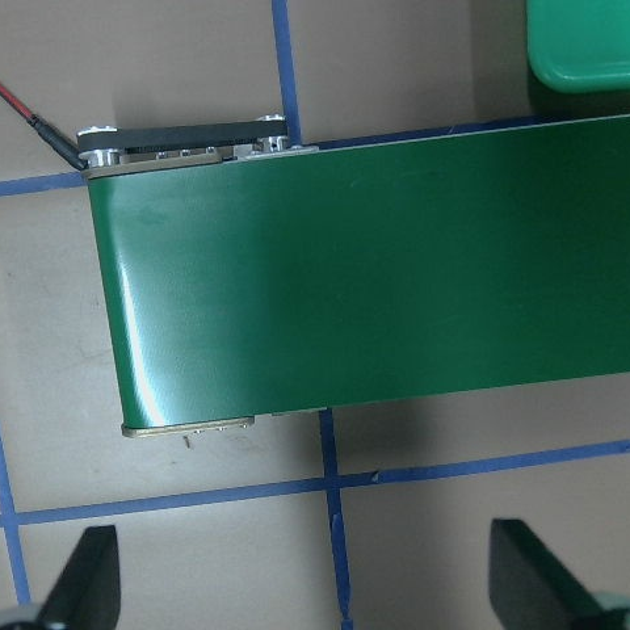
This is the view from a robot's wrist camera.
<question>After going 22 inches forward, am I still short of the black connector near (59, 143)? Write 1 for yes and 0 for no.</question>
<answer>0</answer>
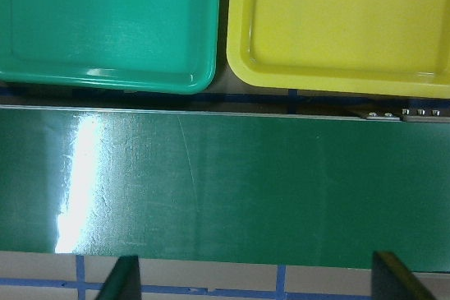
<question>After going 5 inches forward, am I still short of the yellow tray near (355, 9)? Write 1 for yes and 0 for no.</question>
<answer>1</answer>
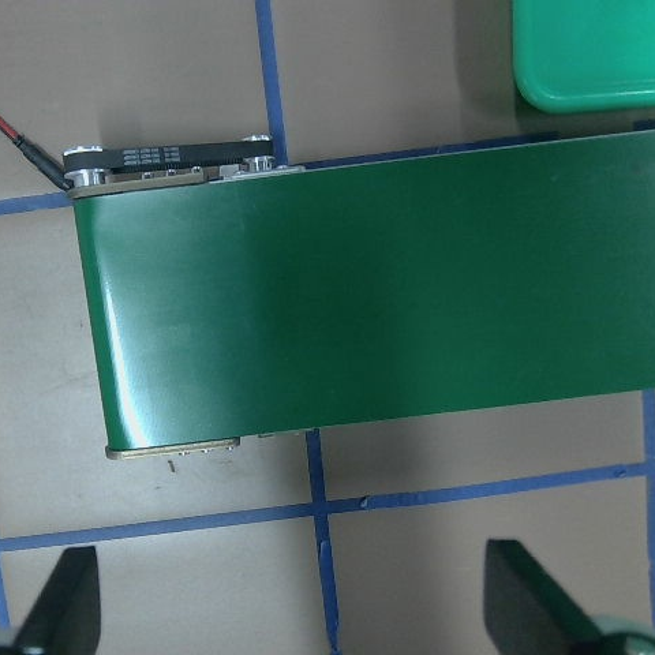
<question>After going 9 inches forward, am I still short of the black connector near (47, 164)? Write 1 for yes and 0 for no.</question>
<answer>1</answer>
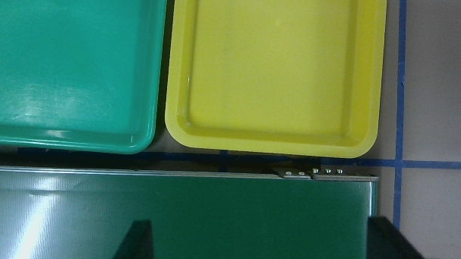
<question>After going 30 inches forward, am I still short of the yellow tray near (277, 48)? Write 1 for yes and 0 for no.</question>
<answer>0</answer>
